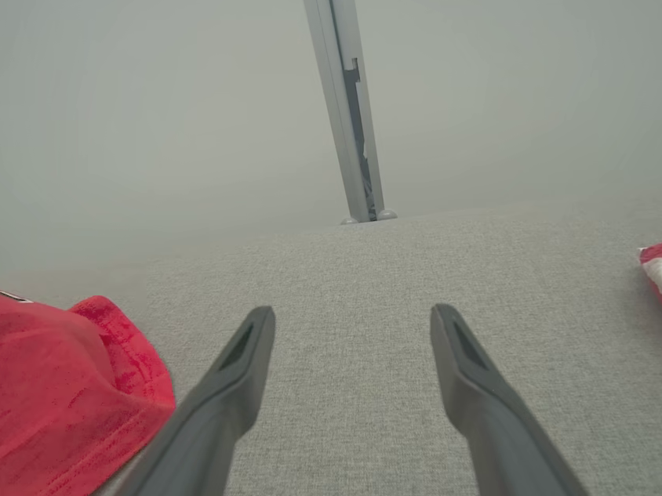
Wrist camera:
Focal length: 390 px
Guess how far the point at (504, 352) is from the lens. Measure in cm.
22.2 cm
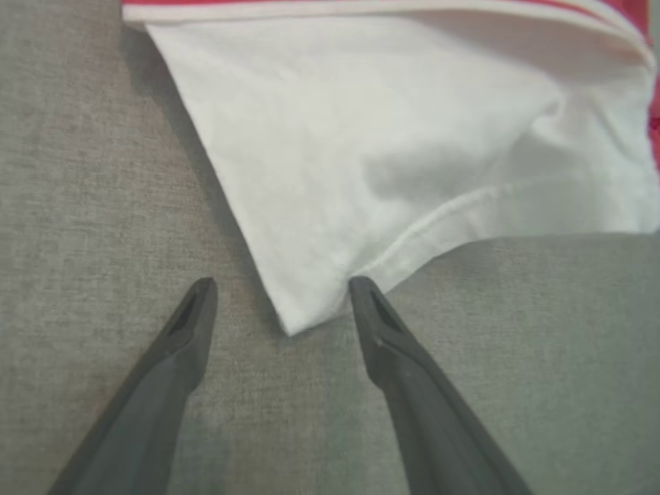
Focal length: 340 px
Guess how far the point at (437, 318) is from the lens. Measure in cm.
13.3 cm
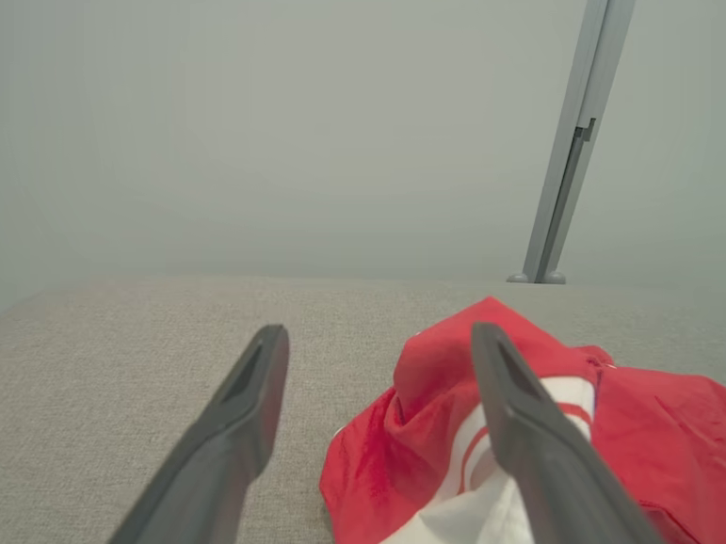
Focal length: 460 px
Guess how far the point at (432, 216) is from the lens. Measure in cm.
76.3 cm
